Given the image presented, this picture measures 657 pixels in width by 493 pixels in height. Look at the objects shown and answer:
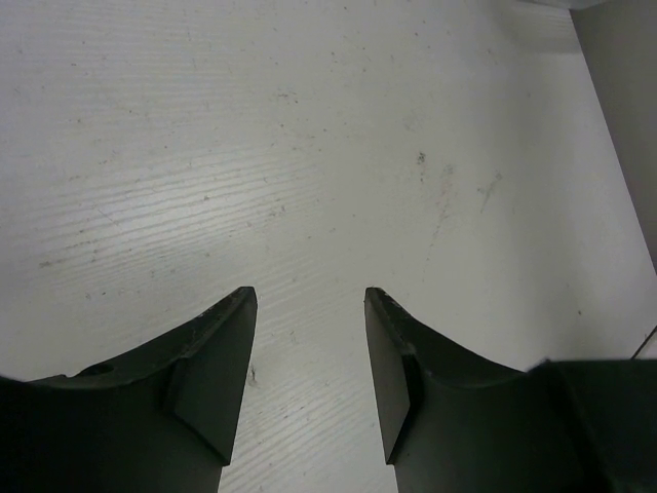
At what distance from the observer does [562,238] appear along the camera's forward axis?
405 millimetres

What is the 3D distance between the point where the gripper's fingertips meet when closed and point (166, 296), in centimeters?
7.6

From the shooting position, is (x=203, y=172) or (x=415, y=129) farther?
(x=415, y=129)

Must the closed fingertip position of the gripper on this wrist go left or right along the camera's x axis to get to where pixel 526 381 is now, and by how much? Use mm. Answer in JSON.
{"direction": "right", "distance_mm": 25}

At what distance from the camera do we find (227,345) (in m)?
0.108

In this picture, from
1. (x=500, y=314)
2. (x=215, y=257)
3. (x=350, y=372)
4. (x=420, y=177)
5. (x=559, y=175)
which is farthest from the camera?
(x=559, y=175)

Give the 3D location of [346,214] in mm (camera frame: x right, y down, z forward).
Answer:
(16, -24, 253)

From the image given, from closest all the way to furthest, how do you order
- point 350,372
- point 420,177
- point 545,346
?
point 350,372 < point 420,177 < point 545,346

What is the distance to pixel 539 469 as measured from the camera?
3.7 cm

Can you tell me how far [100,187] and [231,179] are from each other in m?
0.063

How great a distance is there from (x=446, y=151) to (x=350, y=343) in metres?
0.178

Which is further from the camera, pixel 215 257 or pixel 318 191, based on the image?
pixel 318 191

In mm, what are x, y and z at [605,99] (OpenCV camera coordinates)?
(397, -214, 553)

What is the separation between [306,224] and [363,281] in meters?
0.053

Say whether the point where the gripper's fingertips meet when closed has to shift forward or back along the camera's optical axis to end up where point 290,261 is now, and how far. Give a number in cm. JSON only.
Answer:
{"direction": "forward", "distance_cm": 7.5}

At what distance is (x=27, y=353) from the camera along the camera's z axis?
15.4cm

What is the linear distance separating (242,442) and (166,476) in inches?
5.21

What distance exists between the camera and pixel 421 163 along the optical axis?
11.85 inches

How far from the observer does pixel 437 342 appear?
9.0 centimetres

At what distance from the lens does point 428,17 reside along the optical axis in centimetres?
33.7

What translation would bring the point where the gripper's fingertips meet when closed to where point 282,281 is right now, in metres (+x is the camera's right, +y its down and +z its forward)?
(-0.016, 0.000, 0.071)

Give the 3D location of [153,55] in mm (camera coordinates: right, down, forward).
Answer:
(-85, -99, 201)

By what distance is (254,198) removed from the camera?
0.219m

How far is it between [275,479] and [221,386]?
0.415 feet

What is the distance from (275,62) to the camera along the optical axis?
24.2cm

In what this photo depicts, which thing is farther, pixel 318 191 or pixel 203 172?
pixel 318 191

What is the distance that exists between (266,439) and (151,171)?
5.66 inches
